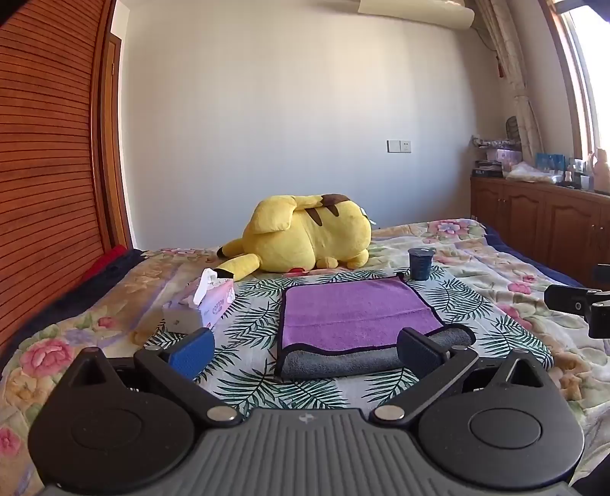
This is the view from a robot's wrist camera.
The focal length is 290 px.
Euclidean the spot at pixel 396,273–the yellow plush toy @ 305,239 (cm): 27.1
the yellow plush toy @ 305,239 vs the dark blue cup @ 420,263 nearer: dark blue cup
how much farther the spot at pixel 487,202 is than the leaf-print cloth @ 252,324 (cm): 111.9
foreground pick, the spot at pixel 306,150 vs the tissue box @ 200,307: tissue box @ 200,307
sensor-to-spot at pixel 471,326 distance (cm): 43.5
